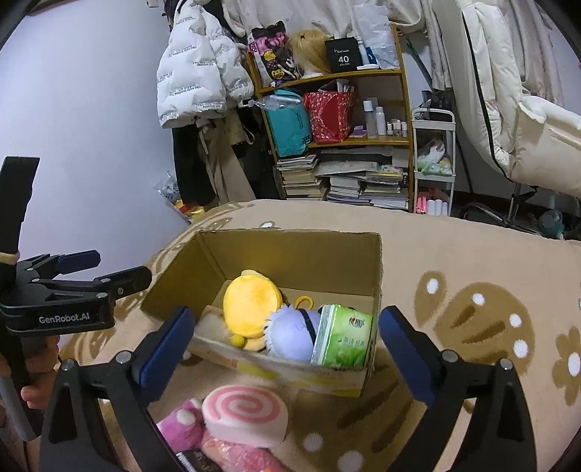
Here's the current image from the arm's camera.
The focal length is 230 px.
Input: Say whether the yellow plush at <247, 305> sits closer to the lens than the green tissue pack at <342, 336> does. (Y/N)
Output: N
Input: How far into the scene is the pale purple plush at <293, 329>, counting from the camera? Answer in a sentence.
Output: Looking through the camera, the pale purple plush at <293, 329> is about 222 mm away.
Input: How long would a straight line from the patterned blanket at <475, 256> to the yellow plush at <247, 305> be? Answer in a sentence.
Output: distance from the patterned blanket at <475, 256> to the yellow plush at <247, 305> is roughly 369 mm
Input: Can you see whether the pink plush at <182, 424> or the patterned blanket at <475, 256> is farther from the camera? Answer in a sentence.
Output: Between the pink plush at <182, 424> and the patterned blanket at <475, 256>, the more distant from the lens is the patterned blanket.
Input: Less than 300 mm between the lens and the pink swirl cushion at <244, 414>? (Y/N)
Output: Y
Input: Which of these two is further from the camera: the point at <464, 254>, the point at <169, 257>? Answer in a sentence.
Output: Given the point at <464, 254> and the point at <169, 257>, the farther one from the lens is the point at <169, 257>.
